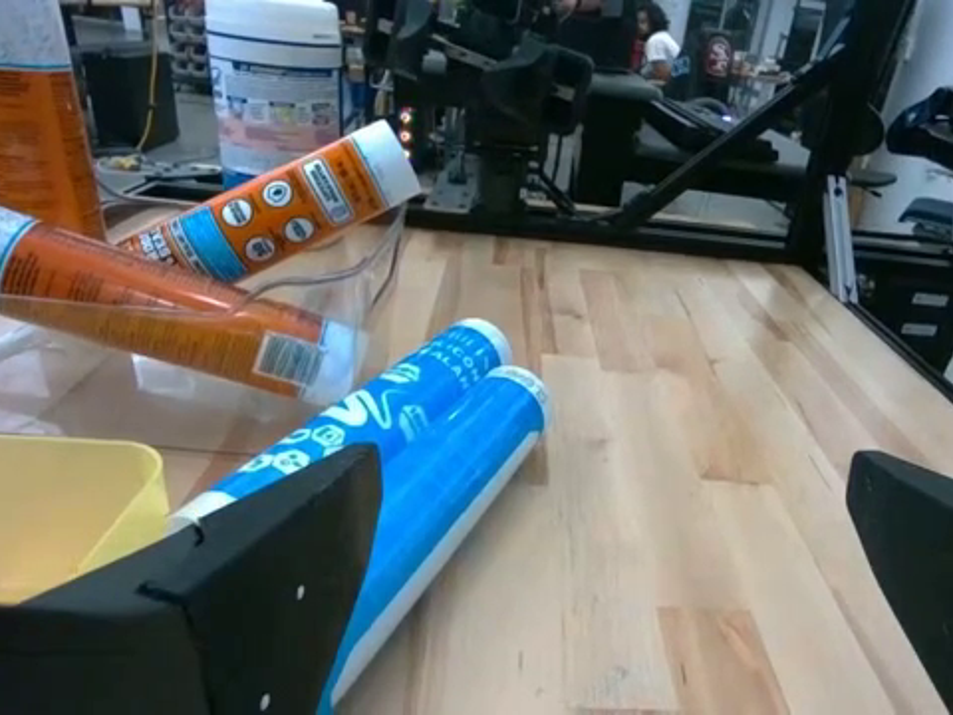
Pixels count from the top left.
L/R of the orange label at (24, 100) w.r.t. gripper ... Left.
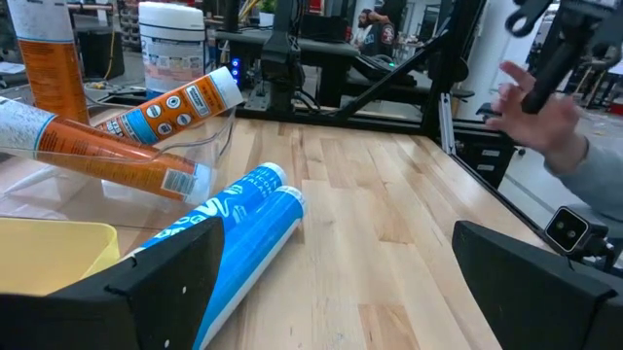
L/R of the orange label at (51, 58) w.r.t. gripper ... Left.
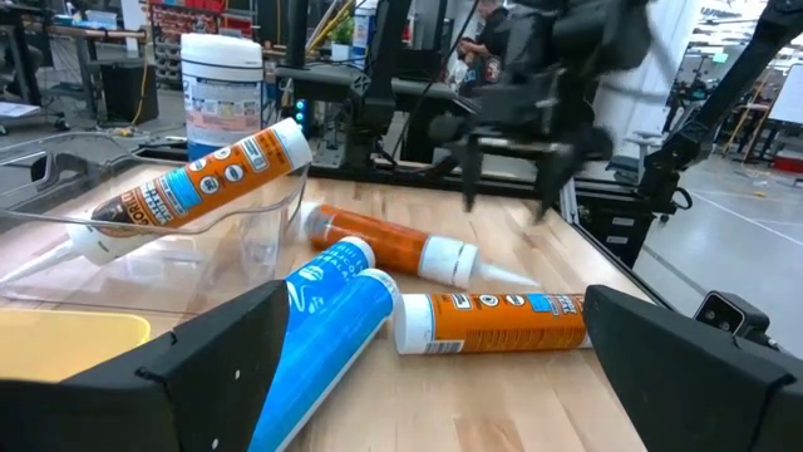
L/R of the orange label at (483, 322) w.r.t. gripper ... Right.
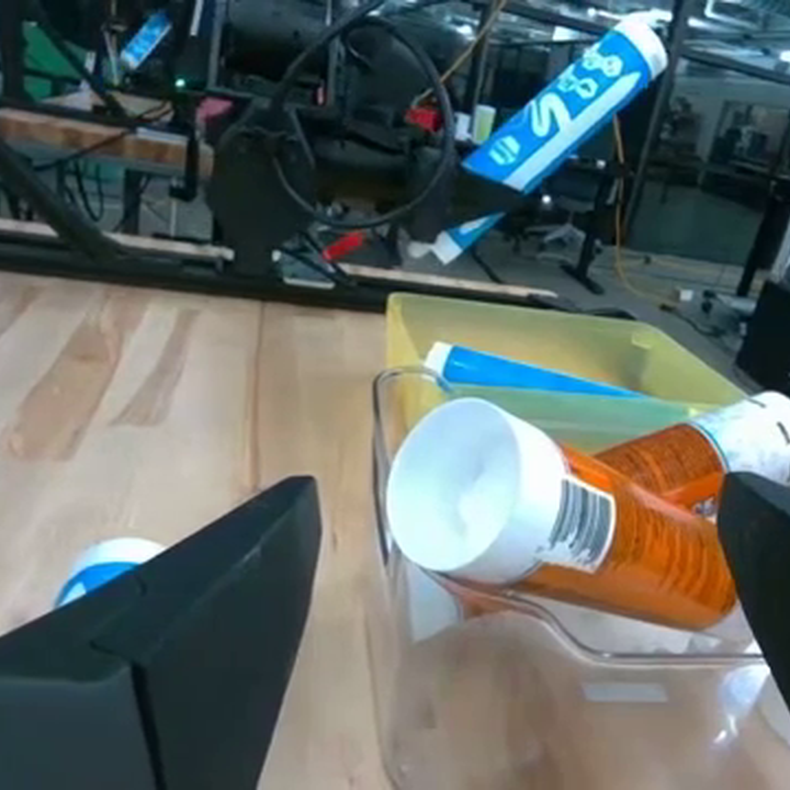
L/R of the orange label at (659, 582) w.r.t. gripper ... Right.
